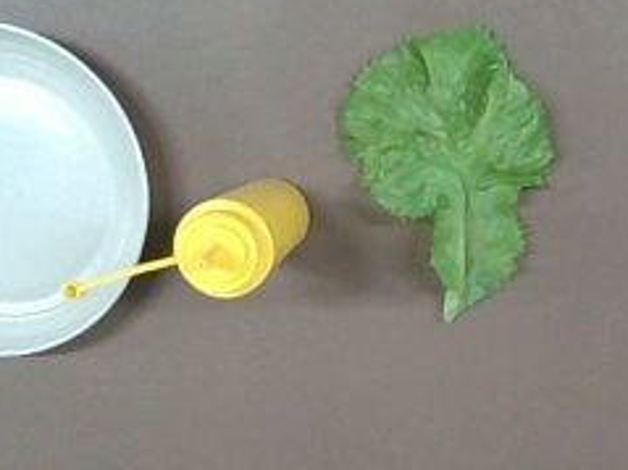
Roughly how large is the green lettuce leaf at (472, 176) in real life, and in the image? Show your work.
Physical size ≈ 14.1 cm
Edge pixels: (395, 51), (521, 254)
Apparent size = sqrt((521 - 395)^2 + (254 - 51)^2) = 239 px
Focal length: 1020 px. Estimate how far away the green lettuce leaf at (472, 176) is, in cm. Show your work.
Depth = focal length * physical size / apparent size = 1020 * 14.1 / 239 = 60.2 cm
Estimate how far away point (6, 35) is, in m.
0.583
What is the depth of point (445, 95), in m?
0.591
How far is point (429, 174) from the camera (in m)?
0.598
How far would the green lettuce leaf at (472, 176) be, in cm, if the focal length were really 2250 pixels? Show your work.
Depth = focal length * physical size / apparent size = 2250 * 14.1 / 239 = 132.7 cm
